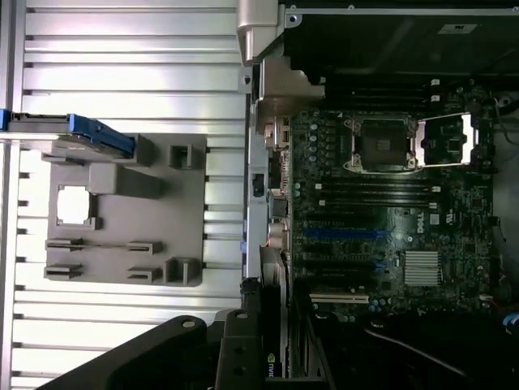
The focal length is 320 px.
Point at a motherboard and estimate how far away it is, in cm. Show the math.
Location: (393, 223)
Endpoints: (389, 111), (396, 312)
Apparent size = √((396 − 389)² + (312 − 111)²) = 201 px
True size ≈ 26.0 cm
Distance from the camera = focal length × true size / apparent size = 320 × 26.0 / 201 = 41.4 cm
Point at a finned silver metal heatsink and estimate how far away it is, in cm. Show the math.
Location: (422, 270)
Endpoints: (404, 268), (440, 268)
Apparent size = 440 − 404 = 36 px
True size ≈ 4.6 cm
Distance from the camera = focal length × true size / apparent size = 320 × 4.6 / 36 = 40.9 cm
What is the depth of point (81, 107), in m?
0.457
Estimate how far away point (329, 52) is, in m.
0.370
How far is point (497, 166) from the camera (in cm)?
42.1
